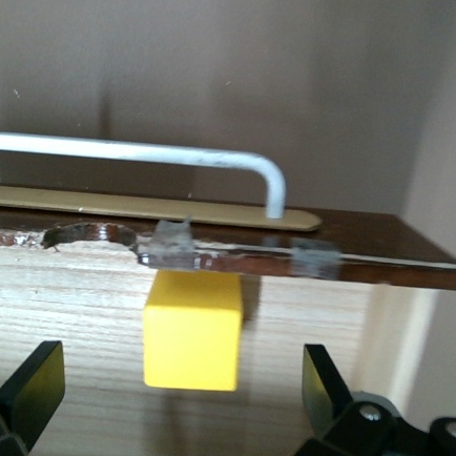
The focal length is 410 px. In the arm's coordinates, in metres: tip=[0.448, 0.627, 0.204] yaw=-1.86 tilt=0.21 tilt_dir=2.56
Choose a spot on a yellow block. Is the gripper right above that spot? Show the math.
Yellow block: pixel (193, 308)
Where the gripper would land: (213, 198)
Error right in the image ≈ -0.002 m
Error up in the image ≈ -0.007 m
Image right, in the arm's axes = (cos(yaw), sin(yaw)) = (cos(-1.86), sin(-1.86)) = (-0.285, -0.958)
Image up, in the arm's axes = (-sin(yaw), cos(yaw)) = (0.958, -0.285)
Move = error right × image right + error up × image up = -0.002 × (-0.285, -0.958) + (-0.007) × (0.958, -0.285) = (-0.006, 0.004) m
Target = tip + move = (0.448, 0.627) + (-0.006, 0.004) = (0.442, 0.631) m
Distance to move = √((-0.006)² + 0.004²) = 0.007 m
Lined up (within 0.02 m)? 0.007 < 0.02, so yes
